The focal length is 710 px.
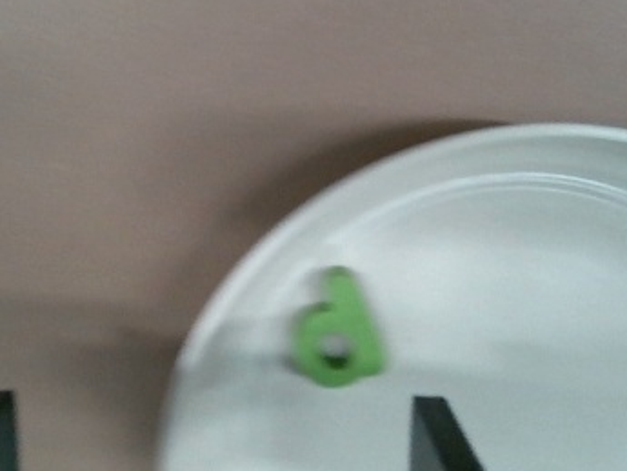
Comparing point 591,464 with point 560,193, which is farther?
point 591,464

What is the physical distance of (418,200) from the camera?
0.629 feet

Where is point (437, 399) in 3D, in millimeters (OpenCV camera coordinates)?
(25, 33, 150)

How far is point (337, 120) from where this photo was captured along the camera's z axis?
0.19 meters

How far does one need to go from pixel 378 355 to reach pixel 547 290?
5.2 cm

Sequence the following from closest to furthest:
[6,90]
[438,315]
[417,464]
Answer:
[417,464], [6,90], [438,315]

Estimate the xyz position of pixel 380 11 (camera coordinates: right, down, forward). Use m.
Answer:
(0.018, -0.060, 0.184)

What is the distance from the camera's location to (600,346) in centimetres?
21.4

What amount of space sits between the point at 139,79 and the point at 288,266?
6.5 centimetres

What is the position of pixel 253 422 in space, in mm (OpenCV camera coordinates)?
(-18, 54, 211)

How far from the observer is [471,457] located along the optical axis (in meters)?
0.13

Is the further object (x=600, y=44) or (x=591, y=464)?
(x=591, y=464)

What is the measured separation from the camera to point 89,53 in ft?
0.60

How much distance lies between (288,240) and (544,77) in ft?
0.27

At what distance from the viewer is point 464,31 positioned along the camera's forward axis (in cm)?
18.7

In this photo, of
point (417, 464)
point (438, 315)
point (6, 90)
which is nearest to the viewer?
point (417, 464)

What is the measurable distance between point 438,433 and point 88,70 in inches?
4.98

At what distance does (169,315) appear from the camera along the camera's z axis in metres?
0.21

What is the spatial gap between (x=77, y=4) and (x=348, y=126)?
0.08 meters

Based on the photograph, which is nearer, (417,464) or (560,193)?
(417,464)

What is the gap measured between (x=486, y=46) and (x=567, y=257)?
0.06m

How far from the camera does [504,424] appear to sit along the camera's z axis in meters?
0.22

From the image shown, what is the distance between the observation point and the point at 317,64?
0.616ft
